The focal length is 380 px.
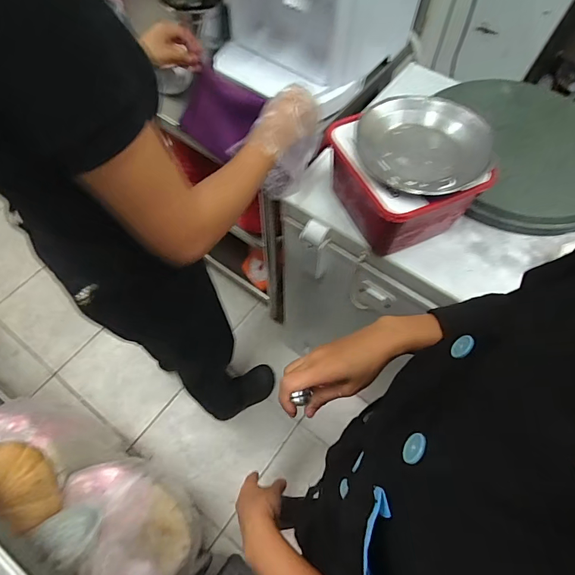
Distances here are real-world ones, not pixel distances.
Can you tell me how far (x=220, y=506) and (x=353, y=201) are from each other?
1056 mm

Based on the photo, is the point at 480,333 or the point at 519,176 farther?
the point at 519,176

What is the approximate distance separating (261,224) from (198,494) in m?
0.86

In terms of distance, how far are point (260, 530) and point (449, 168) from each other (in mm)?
538

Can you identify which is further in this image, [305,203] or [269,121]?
[305,203]

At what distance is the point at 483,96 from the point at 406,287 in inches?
17.53

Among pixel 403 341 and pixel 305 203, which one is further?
pixel 305 203

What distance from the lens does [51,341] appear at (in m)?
1.42

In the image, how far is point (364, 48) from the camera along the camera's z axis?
0.85 m

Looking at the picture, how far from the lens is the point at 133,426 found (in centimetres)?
129.0

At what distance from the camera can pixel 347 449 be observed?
1.428 ft

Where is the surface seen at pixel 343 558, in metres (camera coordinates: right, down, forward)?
(0.056, 0.270, 0.383)

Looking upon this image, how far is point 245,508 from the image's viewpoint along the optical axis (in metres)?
0.47

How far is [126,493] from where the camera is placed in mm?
756

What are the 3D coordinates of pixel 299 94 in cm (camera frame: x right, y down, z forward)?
(1.8, -28.6, 56.8)

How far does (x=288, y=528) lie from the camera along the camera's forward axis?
1.13 meters

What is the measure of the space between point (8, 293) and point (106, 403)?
24.18 inches

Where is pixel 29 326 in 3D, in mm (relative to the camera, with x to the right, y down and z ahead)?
(-974, 147, 1444)

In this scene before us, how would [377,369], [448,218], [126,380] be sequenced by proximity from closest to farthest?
[377,369] → [448,218] → [126,380]

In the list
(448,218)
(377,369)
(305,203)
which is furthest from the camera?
(305,203)

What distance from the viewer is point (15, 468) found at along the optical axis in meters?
0.69

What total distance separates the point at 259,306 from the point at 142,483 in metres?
0.81

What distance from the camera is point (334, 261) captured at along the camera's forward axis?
0.74 meters
